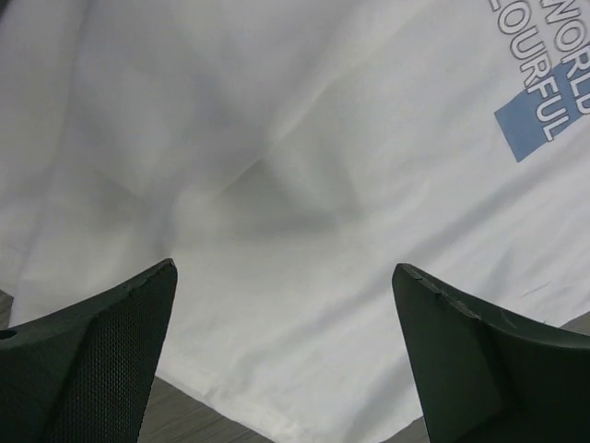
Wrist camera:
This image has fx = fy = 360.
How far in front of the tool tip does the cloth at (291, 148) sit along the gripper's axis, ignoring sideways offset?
roughly 4.5cm
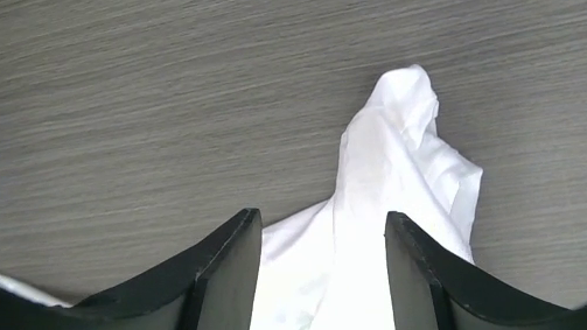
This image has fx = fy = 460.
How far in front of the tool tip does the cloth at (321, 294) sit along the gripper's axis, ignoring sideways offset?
roughly 3.6cm
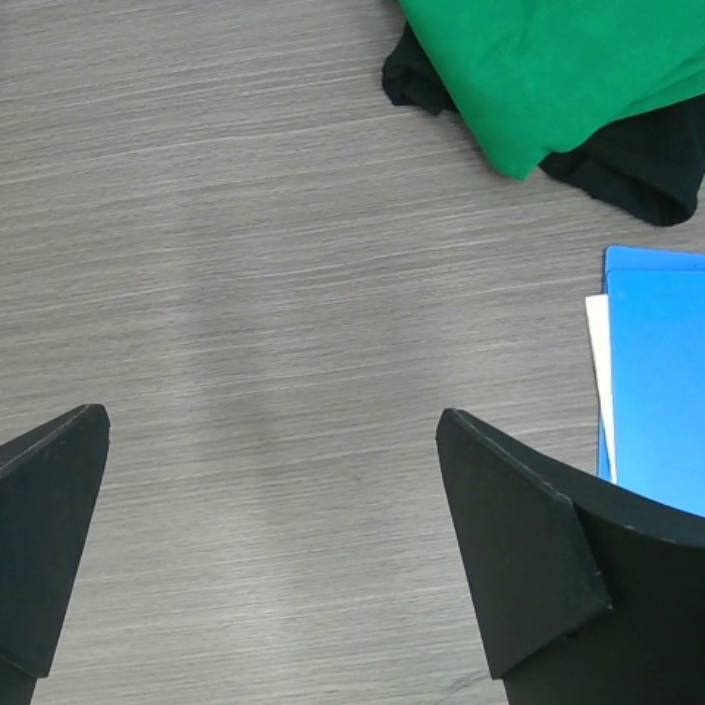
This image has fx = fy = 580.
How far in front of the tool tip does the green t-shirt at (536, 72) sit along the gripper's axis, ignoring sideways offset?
roughly 24.5cm
